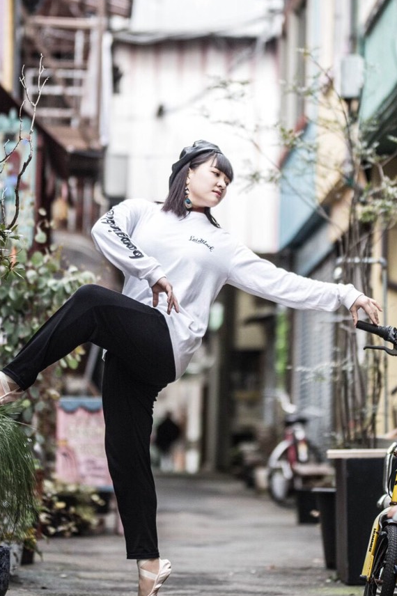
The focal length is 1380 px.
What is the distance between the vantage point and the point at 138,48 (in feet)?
86.6

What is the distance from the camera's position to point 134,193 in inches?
999

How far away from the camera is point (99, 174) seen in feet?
69.4

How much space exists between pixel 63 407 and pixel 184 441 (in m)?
32.2

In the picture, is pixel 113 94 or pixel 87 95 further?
pixel 113 94

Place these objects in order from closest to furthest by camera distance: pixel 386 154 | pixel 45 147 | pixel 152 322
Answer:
pixel 152 322 < pixel 386 154 < pixel 45 147

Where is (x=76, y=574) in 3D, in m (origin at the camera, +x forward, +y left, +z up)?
(8.76, 0.76, -1.72)

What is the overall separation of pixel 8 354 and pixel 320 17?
9176 millimetres

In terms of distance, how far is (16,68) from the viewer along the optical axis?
1943cm

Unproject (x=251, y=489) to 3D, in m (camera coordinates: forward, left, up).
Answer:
(23.56, -0.90, -3.22)

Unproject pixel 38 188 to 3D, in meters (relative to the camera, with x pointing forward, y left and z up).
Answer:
(16.96, 1.96, 1.35)

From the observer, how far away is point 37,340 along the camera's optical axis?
18.5 feet

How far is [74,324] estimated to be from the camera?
563cm

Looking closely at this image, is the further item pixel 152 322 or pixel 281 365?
pixel 281 365

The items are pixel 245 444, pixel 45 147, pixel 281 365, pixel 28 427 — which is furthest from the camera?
pixel 245 444

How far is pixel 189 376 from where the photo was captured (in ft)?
147

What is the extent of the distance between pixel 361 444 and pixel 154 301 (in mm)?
4032

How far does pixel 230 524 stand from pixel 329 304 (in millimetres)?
9571

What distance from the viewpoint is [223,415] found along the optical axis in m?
31.5

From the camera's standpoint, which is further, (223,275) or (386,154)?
(386,154)

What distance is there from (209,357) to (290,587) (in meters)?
30.9

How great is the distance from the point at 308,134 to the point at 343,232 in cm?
783

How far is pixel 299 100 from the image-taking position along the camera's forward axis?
1994 cm
